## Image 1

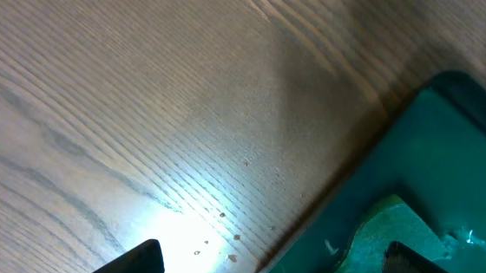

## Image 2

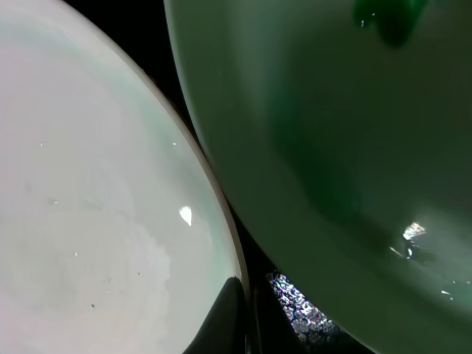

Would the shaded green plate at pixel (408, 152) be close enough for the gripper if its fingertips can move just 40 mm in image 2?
no

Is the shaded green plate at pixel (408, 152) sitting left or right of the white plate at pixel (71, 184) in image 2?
right

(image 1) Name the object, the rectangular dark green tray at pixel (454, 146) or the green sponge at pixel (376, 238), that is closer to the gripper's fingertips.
green sponge

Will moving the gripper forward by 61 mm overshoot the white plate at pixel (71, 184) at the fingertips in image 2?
yes

